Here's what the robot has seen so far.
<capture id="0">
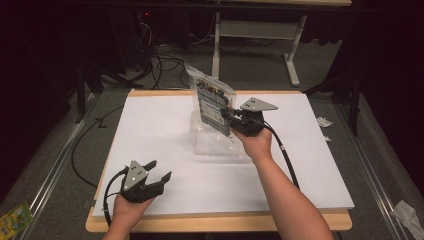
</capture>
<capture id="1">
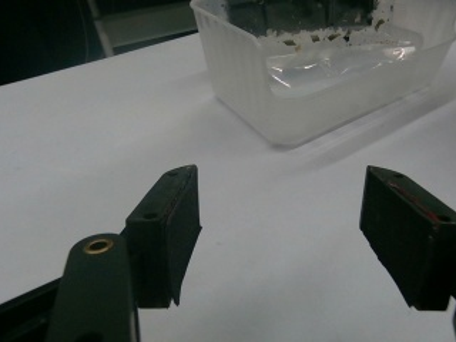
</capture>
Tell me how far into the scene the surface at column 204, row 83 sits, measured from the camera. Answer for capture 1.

35 centimetres

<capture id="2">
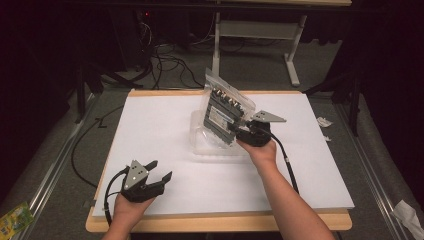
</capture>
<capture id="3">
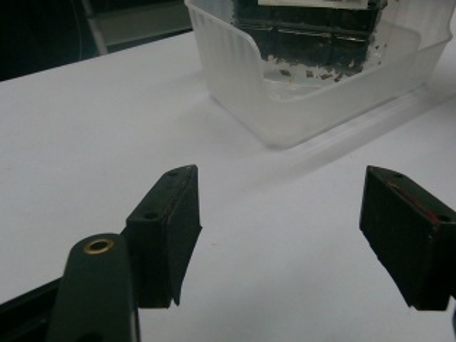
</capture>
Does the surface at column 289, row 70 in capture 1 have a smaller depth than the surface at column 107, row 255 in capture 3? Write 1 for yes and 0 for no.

0

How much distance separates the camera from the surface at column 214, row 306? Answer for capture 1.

17 centimetres

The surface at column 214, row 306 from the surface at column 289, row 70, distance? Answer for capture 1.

28 centimetres

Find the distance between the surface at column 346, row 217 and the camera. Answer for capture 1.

20 centimetres

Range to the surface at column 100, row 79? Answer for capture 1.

38 centimetres

